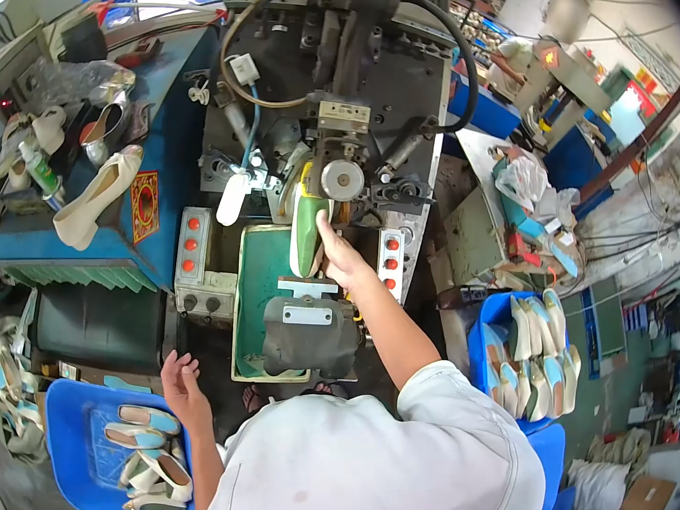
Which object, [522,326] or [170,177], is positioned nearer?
[170,177]

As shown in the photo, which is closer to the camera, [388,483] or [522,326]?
[388,483]

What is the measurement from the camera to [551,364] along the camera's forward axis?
0.773 meters

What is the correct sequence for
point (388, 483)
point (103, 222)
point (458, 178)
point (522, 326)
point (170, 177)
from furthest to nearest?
point (458, 178) > point (522, 326) > point (170, 177) > point (103, 222) > point (388, 483)

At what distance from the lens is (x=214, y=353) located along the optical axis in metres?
1.130

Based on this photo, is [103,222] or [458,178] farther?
[458,178]

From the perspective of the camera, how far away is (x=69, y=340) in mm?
643

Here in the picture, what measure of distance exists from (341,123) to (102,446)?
122.3 centimetres

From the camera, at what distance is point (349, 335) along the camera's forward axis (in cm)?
52.5

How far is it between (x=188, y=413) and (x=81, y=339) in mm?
695

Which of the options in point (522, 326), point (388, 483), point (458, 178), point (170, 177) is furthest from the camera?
point (458, 178)

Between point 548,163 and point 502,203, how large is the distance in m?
1.204

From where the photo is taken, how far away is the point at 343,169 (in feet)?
1.030

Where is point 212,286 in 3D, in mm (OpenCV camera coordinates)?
(-365, 90, 762)

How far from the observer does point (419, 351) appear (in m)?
0.456

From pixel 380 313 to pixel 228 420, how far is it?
3.811ft

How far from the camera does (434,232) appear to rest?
1.228 m

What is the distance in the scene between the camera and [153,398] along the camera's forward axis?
627 millimetres

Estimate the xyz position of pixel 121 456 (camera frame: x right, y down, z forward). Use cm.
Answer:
(-76.5, 72.6, 59.9)

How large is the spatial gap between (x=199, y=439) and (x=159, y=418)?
0.445 m

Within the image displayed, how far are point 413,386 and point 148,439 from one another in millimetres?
774

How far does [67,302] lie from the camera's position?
0.657 meters

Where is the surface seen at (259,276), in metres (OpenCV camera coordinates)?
(-0.222, 0.058, 0.773)
